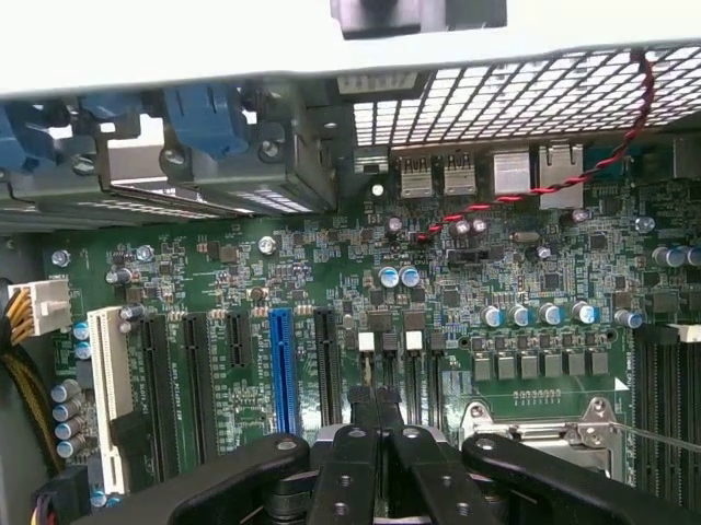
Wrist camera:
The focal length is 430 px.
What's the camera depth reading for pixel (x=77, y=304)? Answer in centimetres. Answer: 20.8 cm
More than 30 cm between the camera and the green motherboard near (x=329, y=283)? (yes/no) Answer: No
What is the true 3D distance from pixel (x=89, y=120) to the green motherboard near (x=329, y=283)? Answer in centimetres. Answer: 12.6 cm
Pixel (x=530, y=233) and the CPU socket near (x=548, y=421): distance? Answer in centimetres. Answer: 8.8 cm
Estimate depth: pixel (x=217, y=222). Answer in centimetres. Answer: 20.2 cm
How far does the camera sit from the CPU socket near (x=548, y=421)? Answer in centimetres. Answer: 19.8 cm
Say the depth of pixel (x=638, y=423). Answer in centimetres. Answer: 19.7 cm
